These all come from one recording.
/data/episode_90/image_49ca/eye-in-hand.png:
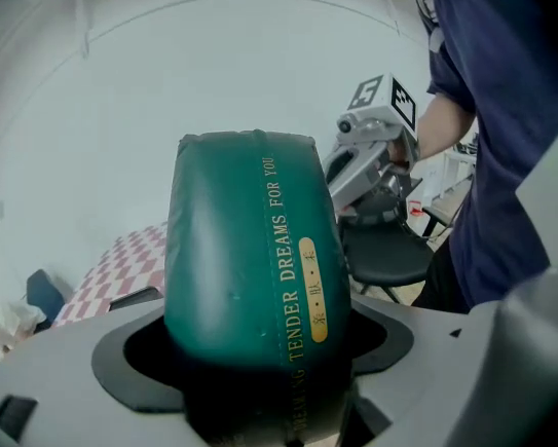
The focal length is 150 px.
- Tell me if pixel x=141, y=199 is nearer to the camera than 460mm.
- no
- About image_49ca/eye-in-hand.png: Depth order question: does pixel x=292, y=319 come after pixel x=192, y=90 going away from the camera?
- no
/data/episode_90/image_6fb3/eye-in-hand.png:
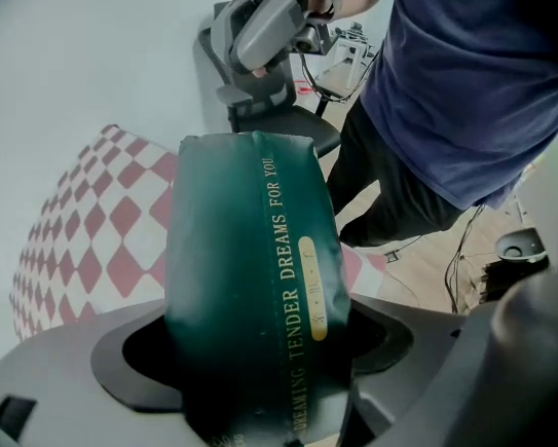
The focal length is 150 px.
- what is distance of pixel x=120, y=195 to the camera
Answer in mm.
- about 234mm
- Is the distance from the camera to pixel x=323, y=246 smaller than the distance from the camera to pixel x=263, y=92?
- yes
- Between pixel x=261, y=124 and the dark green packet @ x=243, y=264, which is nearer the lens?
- the dark green packet @ x=243, y=264
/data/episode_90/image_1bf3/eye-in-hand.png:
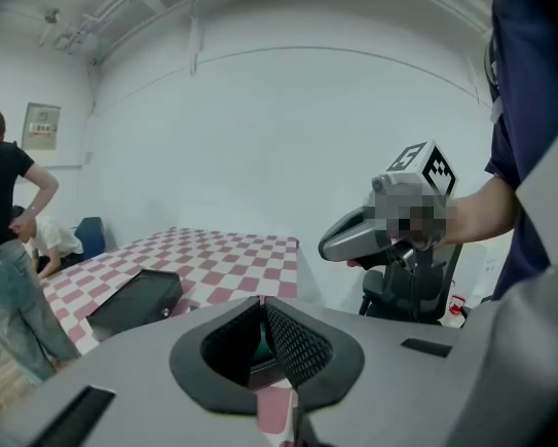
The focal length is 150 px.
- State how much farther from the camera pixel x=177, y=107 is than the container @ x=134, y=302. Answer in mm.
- about 642mm
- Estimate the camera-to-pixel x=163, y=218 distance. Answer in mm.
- about 1146mm
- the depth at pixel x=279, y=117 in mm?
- about 892mm
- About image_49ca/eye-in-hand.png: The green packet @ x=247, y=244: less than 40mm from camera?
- no
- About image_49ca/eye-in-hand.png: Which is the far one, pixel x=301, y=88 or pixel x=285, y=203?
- pixel x=301, y=88
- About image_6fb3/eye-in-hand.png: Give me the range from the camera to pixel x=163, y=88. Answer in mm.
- about 493mm
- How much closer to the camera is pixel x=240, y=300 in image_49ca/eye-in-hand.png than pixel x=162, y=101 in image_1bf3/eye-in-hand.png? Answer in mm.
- 831mm
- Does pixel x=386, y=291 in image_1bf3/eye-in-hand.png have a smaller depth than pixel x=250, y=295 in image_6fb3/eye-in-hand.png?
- no
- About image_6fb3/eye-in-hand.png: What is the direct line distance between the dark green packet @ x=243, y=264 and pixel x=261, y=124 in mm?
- about 846mm
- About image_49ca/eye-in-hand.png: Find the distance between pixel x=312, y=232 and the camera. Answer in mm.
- about 83mm
